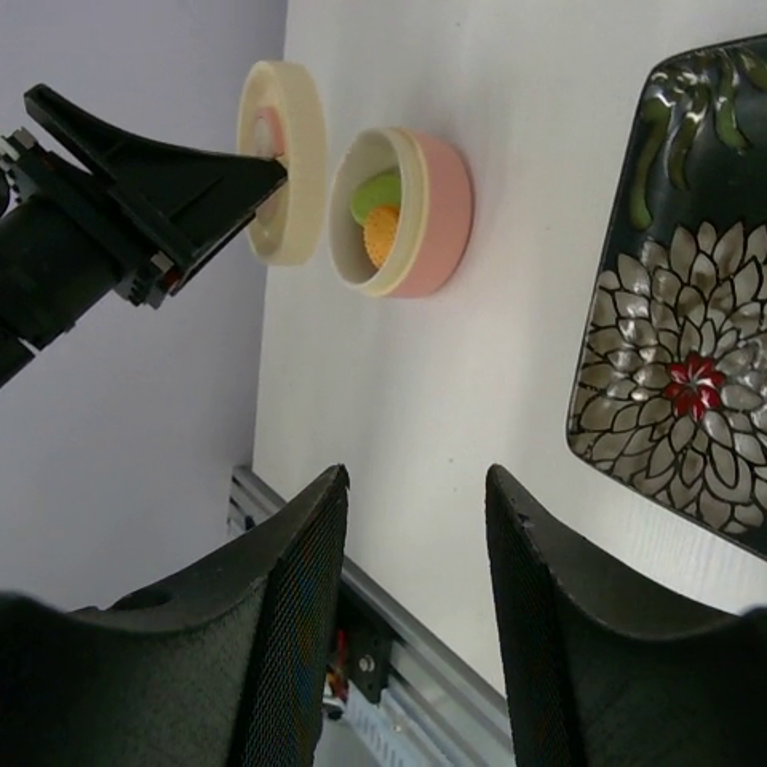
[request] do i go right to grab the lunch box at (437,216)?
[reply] Yes
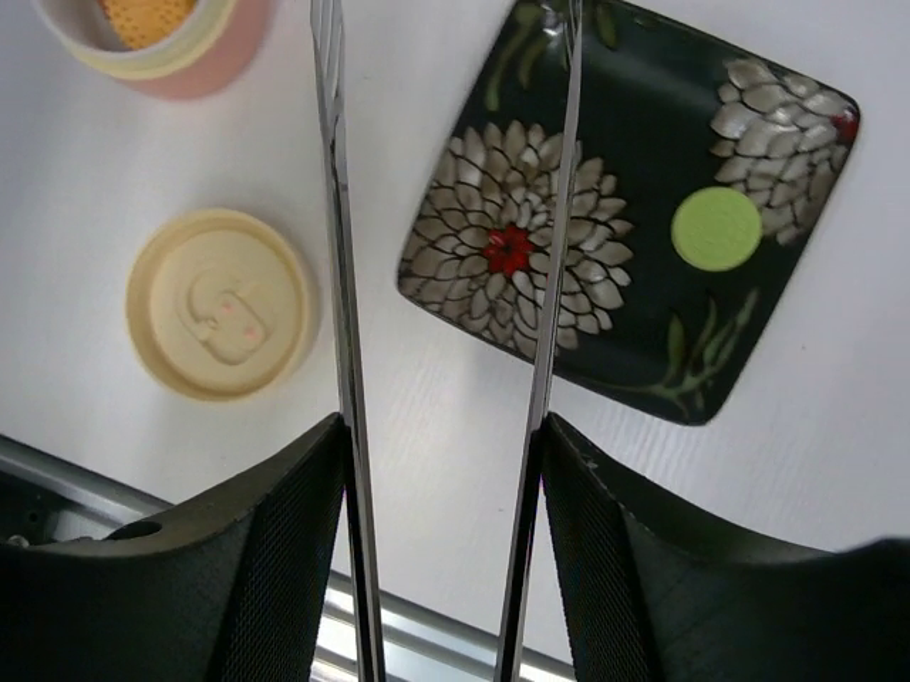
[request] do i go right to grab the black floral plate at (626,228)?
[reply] Yes
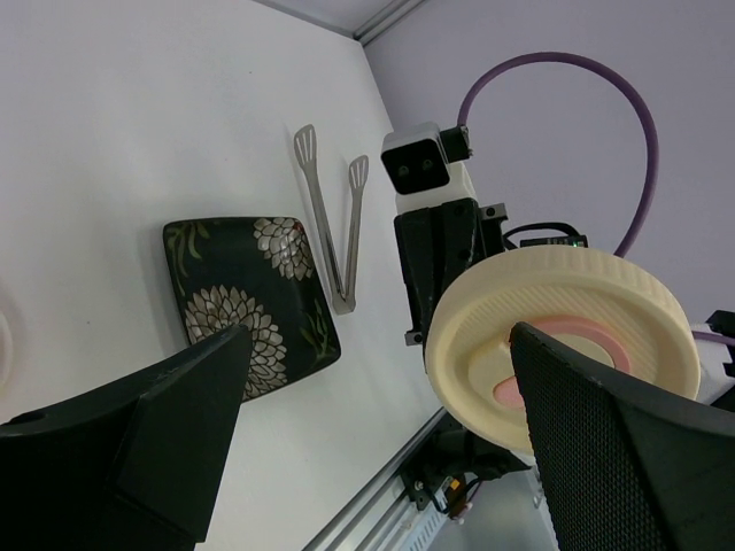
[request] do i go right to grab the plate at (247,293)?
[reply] No
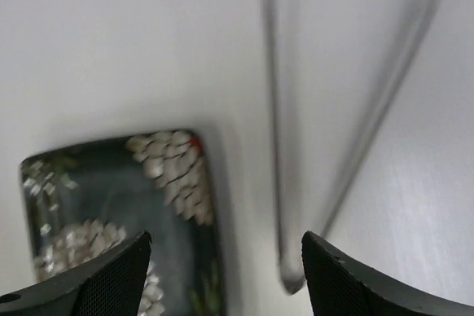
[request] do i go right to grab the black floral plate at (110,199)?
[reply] No
